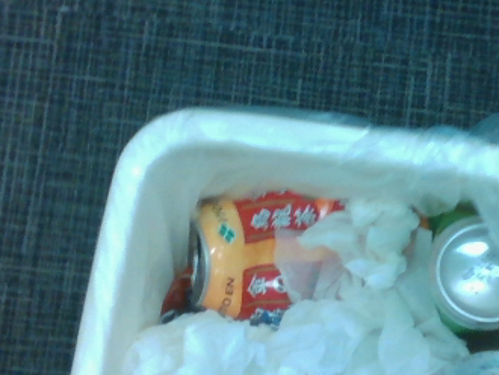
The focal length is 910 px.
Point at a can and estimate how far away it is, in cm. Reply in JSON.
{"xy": [478, 277], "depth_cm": 43.3}
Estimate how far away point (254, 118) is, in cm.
39.7
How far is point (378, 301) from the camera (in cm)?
48.4
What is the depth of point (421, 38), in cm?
77.8
